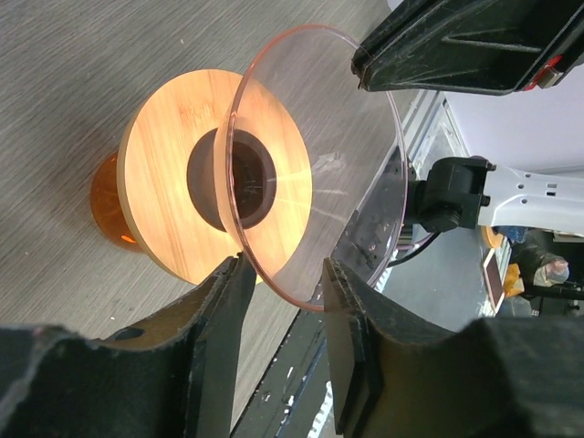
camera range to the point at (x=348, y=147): 19 cm.
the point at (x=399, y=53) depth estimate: 15 cm.
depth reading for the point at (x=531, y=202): 40 cm.
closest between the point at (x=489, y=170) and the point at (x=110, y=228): The point at (x=110, y=228).
